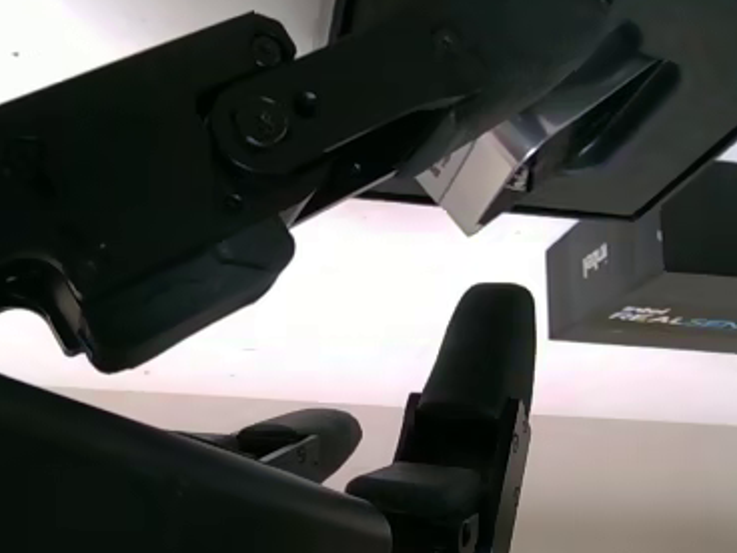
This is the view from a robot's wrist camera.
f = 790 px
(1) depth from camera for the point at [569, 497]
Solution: approx. 79.8 centimetres
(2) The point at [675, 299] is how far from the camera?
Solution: approx. 26.7 centimetres
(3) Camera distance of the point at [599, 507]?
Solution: approx. 79.9 centimetres
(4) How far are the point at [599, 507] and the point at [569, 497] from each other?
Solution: approx. 3.2 centimetres
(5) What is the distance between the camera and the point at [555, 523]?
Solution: approx. 79.5 centimetres
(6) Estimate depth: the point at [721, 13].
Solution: approx. 13.0 centimetres
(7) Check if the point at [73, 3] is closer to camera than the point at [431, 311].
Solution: yes
